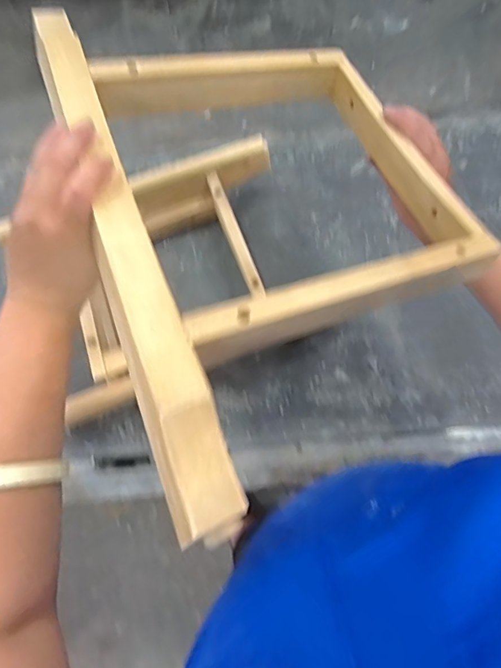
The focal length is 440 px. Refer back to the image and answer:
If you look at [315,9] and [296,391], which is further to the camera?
[315,9]

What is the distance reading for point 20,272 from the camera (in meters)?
0.34

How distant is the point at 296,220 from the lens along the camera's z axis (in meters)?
0.84

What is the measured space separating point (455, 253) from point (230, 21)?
7.154 ft

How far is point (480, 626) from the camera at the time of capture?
0.21 m

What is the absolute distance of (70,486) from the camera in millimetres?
742

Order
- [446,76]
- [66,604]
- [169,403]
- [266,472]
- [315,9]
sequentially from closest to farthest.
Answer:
[169,403] < [266,472] < [66,604] < [446,76] < [315,9]

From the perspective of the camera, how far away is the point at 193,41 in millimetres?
1922

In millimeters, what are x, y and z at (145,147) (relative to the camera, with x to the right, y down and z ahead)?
(-216, -386, 894)

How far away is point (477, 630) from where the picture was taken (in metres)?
0.21

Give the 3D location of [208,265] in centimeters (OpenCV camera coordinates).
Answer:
(-7.9, -13.3, 84.4)

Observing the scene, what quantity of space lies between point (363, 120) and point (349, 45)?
6.000ft

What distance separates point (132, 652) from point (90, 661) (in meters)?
0.11

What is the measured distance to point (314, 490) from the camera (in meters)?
0.42

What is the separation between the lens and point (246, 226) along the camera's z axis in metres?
0.85

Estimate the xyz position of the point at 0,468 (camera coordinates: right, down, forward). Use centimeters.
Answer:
(-16.2, 8.6, 30.8)

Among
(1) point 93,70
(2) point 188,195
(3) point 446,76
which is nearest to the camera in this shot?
(1) point 93,70

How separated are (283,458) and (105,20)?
233.8cm

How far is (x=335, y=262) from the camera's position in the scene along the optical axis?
805 mm

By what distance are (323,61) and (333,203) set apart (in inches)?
15.76

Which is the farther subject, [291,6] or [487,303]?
[291,6]

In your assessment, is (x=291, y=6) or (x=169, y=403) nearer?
(x=169, y=403)

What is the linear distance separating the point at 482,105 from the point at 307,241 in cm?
133.7
